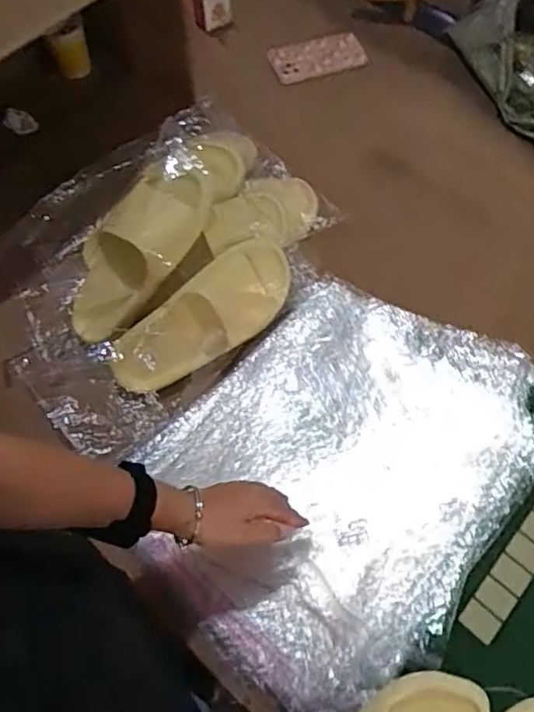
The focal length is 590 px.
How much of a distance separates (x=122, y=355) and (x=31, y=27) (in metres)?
0.390

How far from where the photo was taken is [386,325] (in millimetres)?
750

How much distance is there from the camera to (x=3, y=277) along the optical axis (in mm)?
822

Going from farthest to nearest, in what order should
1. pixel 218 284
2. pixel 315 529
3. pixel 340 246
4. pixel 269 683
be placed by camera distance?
pixel 340 246 > pixel 218 284 > pixel 315 529 > pixel 269 683

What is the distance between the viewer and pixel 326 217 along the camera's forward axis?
0.840 m

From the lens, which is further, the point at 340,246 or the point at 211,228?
the point at 340,246

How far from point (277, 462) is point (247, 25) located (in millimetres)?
758

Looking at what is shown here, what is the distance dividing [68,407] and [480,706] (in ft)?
1.739

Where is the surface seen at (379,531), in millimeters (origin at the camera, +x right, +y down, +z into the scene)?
(122, 190, 631)

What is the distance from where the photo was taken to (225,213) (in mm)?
768

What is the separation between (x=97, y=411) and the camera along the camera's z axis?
0.709m

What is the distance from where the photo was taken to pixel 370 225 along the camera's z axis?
0.917m

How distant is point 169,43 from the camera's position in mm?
838

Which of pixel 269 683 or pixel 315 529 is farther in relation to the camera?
pixel 315 529

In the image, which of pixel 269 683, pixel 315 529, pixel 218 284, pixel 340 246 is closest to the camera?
pixel 269 683

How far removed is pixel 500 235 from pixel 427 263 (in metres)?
0.110

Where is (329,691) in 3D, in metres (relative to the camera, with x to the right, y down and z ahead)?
(0.060, 0.325, 0.564)

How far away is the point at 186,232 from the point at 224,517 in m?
0.338

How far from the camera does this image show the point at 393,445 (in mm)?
684

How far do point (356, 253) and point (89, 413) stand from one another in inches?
18.78

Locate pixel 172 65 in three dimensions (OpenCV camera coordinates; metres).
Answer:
(-0.141, -0.433, 0.882)

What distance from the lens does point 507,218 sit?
0.859 meters

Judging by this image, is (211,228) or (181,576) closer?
(181,576)
